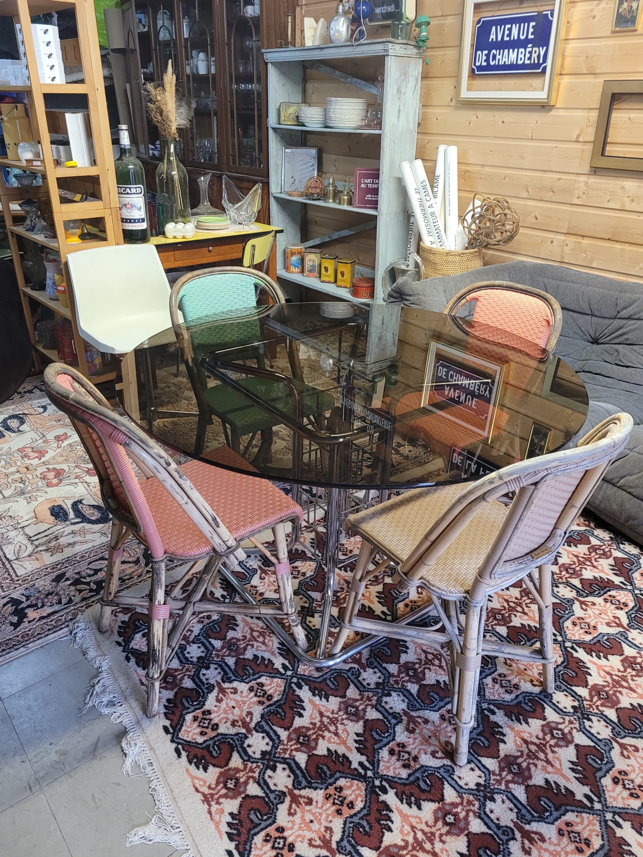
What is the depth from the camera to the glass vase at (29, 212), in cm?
329.3
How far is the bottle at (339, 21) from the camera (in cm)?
397.1
